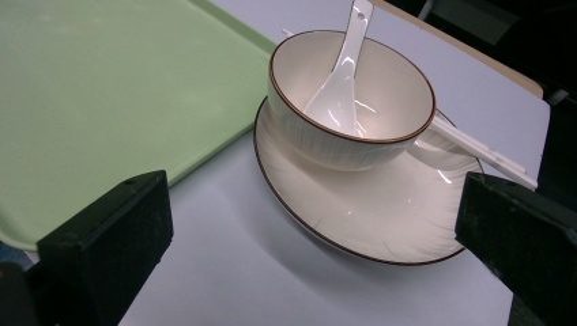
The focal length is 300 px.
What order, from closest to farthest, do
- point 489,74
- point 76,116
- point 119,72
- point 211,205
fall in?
point 211,205
point 76,116
point 119,72
point 489,74

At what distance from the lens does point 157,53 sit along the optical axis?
0.910 ft

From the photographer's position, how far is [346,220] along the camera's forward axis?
0.206 meters

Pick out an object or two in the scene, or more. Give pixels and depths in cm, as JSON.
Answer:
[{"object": "bowl", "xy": [389, 101], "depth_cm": 23.6}]

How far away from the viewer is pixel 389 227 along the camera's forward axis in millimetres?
209

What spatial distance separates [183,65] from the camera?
0.274m

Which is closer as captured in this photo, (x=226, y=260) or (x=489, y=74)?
(x=226, y=260)

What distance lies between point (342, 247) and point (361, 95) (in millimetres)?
139

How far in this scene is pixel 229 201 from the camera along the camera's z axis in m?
0.201

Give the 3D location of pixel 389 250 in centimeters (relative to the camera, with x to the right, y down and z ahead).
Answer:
(6.4, 5.4, 18.4)

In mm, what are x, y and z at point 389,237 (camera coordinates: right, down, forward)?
(70, 50, 201)

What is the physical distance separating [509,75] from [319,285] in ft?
1.527

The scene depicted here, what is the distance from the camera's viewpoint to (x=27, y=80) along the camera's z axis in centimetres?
22.9

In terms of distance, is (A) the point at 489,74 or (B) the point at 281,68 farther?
(A) the point at 489,74

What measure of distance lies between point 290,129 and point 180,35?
0.644ft

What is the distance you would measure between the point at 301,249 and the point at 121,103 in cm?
17.9

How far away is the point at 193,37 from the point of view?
0.304 metres

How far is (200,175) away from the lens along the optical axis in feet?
0.689
